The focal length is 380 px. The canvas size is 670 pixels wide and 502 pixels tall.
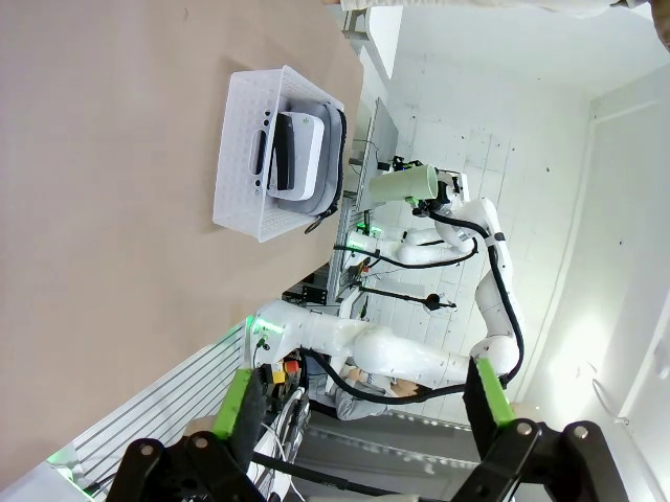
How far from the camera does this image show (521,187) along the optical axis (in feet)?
10.341

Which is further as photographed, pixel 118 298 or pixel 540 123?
pixel 540 123

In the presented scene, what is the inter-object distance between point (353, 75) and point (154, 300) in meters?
0.826

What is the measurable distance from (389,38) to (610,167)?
88.62 inches

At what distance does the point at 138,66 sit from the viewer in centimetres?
26.8

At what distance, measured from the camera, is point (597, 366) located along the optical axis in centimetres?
226.9

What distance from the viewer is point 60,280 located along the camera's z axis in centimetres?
24.7

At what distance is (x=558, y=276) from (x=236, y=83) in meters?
3.541

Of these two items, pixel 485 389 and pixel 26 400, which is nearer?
pixel 485 389

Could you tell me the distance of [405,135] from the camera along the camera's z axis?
3.420 meters

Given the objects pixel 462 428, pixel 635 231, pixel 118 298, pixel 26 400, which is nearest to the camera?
pixel 26 400

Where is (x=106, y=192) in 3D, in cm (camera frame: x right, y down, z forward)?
(-20.5, -6.7, 28.0)

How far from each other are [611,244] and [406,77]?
2.363 m

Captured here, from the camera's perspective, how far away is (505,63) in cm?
275.0

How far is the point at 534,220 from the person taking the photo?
3.171 meters

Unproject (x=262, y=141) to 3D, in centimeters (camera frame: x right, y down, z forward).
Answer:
(-9.6, -15.4, 42.7)

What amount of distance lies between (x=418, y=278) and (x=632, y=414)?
227.9 cm

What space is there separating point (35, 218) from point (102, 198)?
73mm

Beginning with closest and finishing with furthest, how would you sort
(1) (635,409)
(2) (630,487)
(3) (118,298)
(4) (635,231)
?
(3) (118,298), (2) (630,487), (1) (635,409), (4) (635,231)

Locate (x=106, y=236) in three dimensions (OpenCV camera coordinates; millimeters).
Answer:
(-211, -30, 293)

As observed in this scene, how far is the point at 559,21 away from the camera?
178.3 cm

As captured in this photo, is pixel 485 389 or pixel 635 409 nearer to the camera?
pixel 485 389

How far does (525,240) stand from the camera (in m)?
3.240
